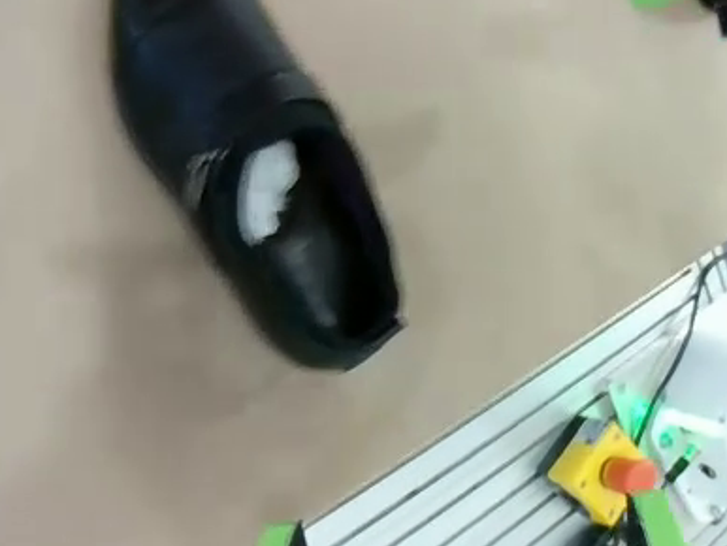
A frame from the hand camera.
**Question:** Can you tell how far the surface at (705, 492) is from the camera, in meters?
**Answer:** Around 0.645 m.

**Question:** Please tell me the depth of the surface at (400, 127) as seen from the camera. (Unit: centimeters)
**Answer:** About 42.6 cm.

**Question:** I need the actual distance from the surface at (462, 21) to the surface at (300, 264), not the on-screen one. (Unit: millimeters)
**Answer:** 227 mm or so.

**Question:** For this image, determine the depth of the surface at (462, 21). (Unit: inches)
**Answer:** About 17.5 in from the camera.

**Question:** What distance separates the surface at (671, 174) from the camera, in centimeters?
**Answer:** 51.7 cm from the camera.

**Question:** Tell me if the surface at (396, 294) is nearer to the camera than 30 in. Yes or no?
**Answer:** yes

